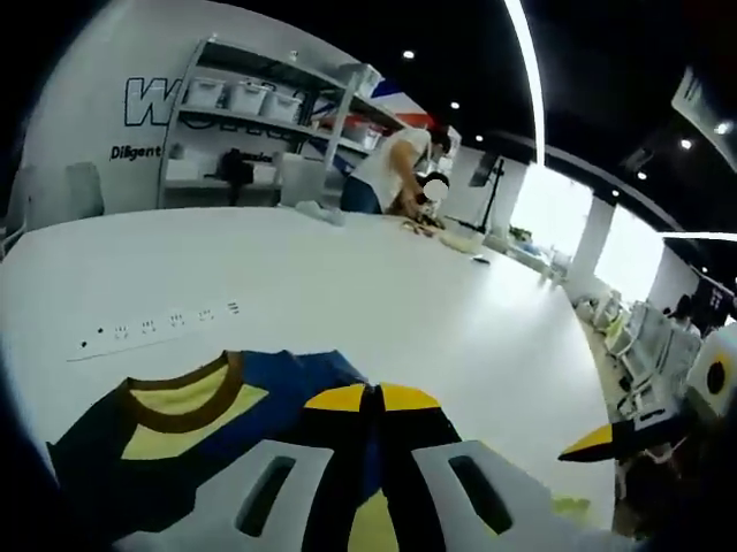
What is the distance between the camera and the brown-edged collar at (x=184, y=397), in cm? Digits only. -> 14.4
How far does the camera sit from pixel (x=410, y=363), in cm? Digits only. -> 29.5
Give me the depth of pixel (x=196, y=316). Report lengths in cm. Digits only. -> 24.3
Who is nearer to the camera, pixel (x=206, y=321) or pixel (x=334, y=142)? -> pixel (x=206, y=321)
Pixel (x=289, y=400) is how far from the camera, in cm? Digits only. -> 19.1
